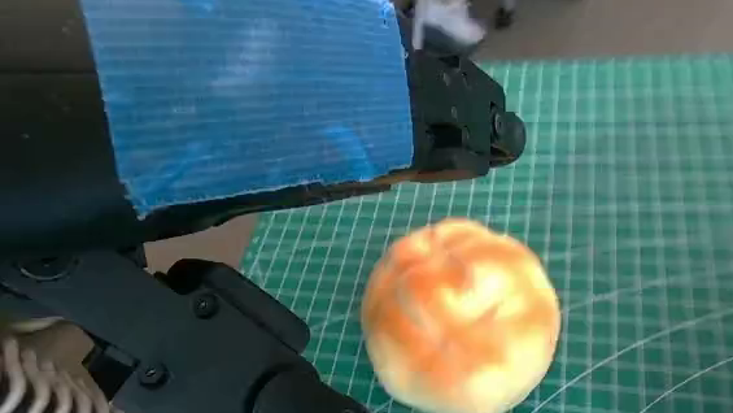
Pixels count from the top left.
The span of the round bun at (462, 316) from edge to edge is 0.073 metres.
